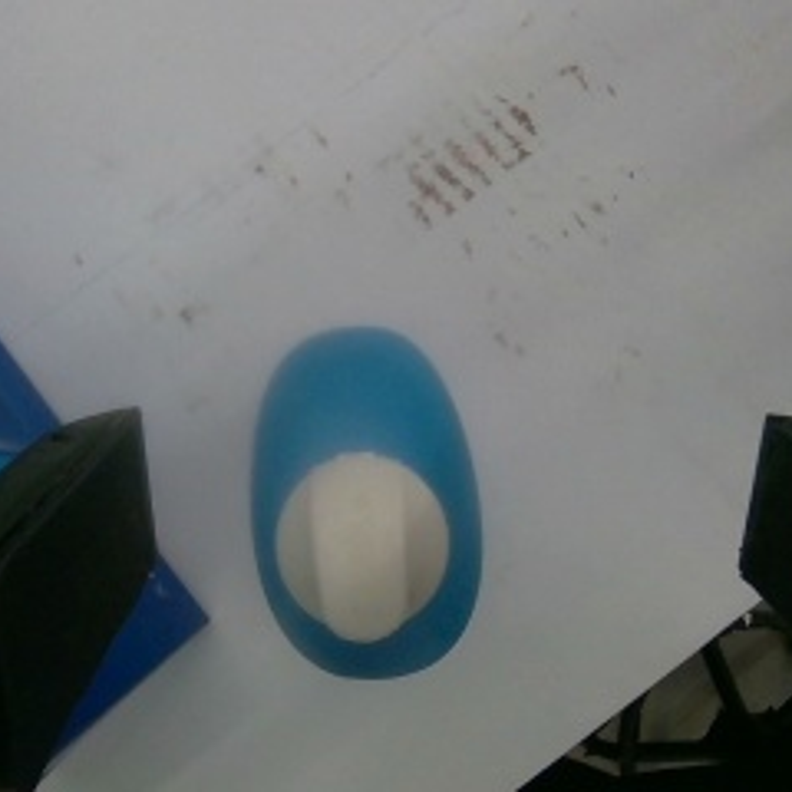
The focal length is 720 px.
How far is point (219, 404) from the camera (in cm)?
32.6
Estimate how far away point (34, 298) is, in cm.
33.1
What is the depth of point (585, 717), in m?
0.316
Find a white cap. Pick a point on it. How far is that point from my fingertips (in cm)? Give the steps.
Where the fingertips would meet: pixel (434, 444), depth ≈ 11.4 cm
White cap: pixel (361, 532), depth ≈ 12.7 cm
Ahead = object depth - fingertip depth = 12.7 - 11.4 = 1.3 cm
Right of the fingertips ≈ -1.2 cm
Down from the fingertips ≈ 1.7 cm
Total distance = sqrt(ahead^2 + right^2 + down^2) = sqrt(1.3^2 + (-1.2)^2 + 1.7^2) = 2.5 cm
